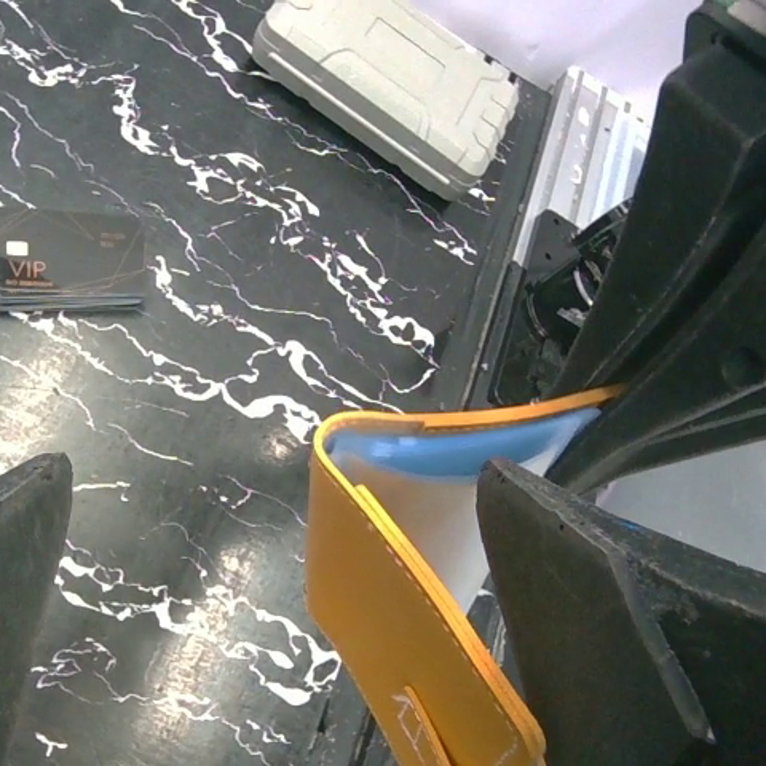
So is the card holder at (394, 567) left of the fingers, or right of them? right
